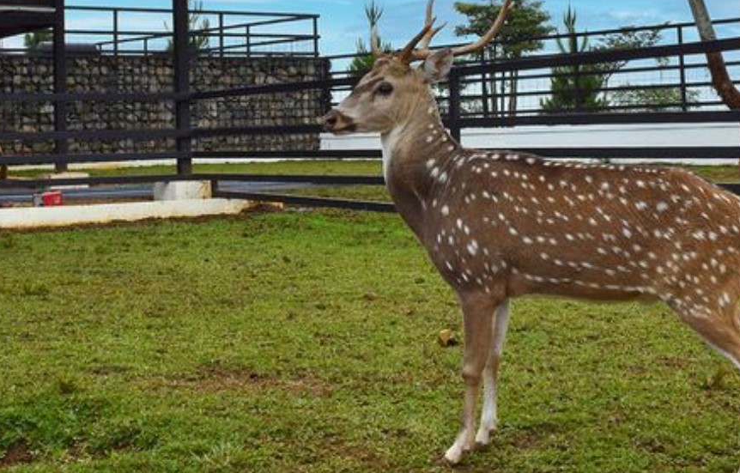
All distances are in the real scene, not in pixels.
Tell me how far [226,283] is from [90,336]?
7.60 feet

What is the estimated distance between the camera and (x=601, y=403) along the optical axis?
534 cm

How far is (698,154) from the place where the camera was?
413 inches

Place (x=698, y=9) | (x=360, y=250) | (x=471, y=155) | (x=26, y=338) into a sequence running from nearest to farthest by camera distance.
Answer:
(x=471, y=155) → (x=26, y=338) → (x=360, y=250) → (x=698, y=9)

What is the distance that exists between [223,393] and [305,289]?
3.40 metres

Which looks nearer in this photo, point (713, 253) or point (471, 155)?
point (713, 253)

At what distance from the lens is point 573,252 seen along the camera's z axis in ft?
15.0

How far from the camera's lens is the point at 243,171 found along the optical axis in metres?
29.1

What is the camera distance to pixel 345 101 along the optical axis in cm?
537

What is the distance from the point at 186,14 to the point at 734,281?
48.4 feet

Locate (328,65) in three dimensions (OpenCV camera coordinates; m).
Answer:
(-1.35, -5.53, 37.43)

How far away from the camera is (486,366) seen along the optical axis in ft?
16.0

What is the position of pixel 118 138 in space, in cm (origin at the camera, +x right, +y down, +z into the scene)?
(-364, -142, 1697)

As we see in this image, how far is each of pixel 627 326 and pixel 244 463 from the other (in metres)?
3.35

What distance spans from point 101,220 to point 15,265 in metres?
4.64

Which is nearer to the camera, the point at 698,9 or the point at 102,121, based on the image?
the point at 698,9

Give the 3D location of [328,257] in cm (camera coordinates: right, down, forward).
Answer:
(-40, 20, 1110)

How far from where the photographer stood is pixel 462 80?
44.8 feet

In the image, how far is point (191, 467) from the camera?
4.56 metres

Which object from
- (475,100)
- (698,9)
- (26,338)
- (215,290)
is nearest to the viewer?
(26,338)

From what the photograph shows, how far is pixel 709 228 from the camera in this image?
14.4 feet

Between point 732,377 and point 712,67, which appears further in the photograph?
point 712,67

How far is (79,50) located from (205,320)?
31653 mm
